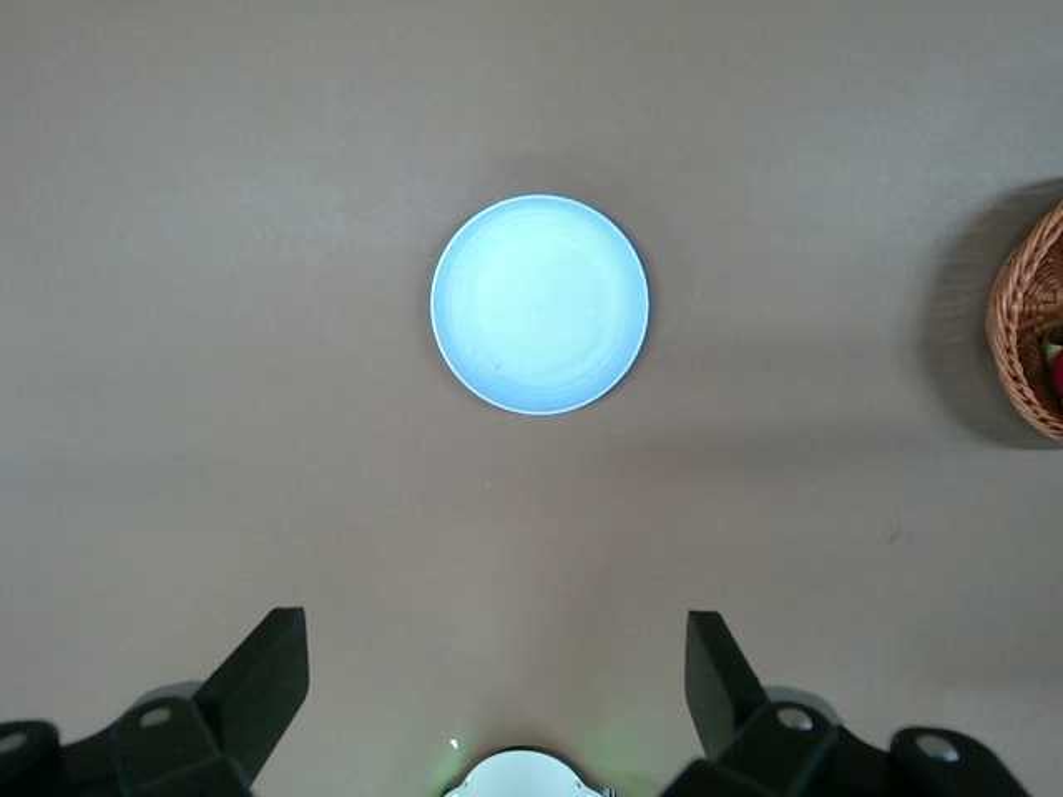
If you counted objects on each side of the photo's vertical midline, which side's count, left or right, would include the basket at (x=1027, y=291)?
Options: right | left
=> right
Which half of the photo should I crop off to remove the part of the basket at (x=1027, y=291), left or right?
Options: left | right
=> right
